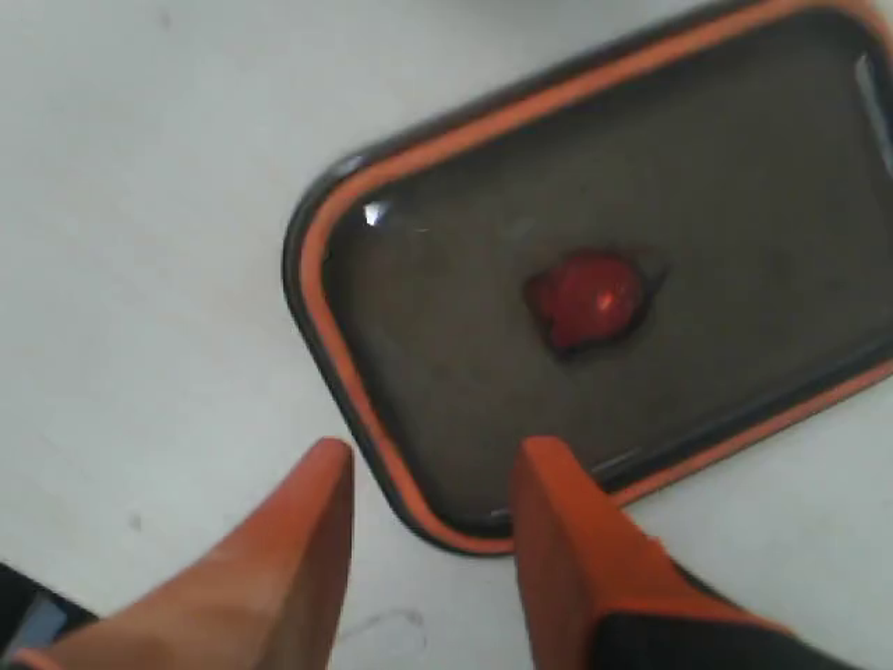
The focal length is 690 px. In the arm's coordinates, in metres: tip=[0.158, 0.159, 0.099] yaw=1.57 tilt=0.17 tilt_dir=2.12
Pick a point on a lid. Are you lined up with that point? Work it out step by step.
Lid: pixel (726, 196)
Going straight down, the gripper lands at: (389, 316)
Gap right in the image ≈ 0.115 m
Gap up in the image ≈ 0.038 m
Image right, in the arm's axes = (cos(yaw), sin(yaw)) = (cos(1.57), sin(1.57)) = (0.001, 1.000)
Image up, in the arm's axes = (-sin(yaw), cos(yaw)) = (-1.000, 0.001)
Move = gap right * image right + gap up * image up = 0.115 * (0.001, 1.000) + 0.038 * (-1.000, 0.001) = (-0.038, 0.115) m
Target = tip + move = (0.158, 0.159) + (-0.038, 0.115) = (0.120, 0.274) m
Distance to move = sqrt((-0.038)^2 + 0.115^2) = 0.121 m
Lined up (within 0.02 m)? 0.121 >= 0.02, so no
